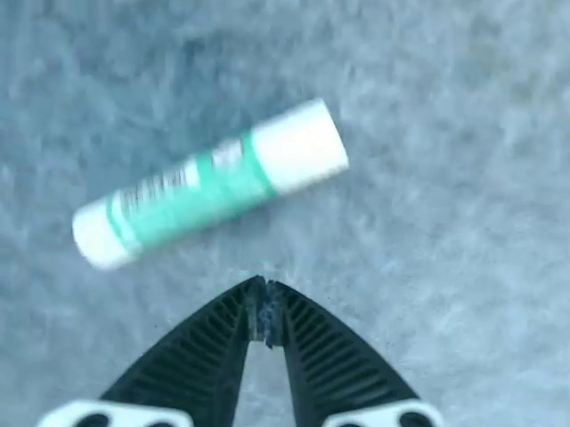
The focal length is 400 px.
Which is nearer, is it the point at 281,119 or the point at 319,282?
the point at 281,119

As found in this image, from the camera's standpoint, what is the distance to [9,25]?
0.112 metres

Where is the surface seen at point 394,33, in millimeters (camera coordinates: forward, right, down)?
(111, 28, -50)

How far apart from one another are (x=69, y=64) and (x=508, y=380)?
0.188m

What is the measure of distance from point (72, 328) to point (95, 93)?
8.9cm

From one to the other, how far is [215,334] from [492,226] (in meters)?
0.095

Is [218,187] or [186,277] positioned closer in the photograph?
[218,187]

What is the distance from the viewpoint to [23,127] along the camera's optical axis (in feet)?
0.408

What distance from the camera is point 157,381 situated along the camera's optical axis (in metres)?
0.085

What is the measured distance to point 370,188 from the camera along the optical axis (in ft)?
0.422

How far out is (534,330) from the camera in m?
0.148

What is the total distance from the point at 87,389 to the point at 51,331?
0.096 feet

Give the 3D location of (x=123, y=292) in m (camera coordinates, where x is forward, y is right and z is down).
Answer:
(0.145, -0.062, 0.028)

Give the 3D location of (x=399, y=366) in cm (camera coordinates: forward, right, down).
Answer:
(15.5, 4.1, 5.9)

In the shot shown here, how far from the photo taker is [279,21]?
4.36 inches

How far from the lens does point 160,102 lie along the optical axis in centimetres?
12.0

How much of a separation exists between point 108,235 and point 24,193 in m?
0.035

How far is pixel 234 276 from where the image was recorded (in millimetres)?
142

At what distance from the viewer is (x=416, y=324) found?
14.8cm

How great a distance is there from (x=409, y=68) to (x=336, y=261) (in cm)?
6.6

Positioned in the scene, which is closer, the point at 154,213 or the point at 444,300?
the point at 154,213
